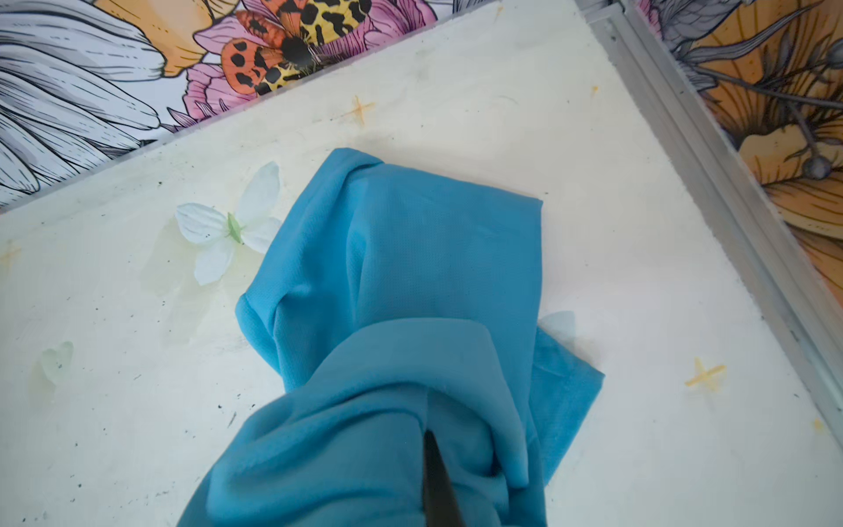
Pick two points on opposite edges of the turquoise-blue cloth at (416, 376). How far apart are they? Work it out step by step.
Real size ≈ 21.3 cm
Opposite edges: (243, 331), (581, 420)
Apparent size = √((581 − 243)² + (420 − 331)²) = 350 px
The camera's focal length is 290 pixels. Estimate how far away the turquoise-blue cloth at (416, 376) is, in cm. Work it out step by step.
Depth = focal length × real size ÷ apparent size = 290 × 21.3 ÷ 350 = 17.6 cm
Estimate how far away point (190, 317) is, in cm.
24.2
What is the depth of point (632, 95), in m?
0.223
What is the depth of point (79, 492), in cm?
22.4
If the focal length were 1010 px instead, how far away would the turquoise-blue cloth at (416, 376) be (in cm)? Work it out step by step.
Depth = focal length × real size ÷ apparent size = 1010 × 21.3 ÷ 350 = 61.5 cm
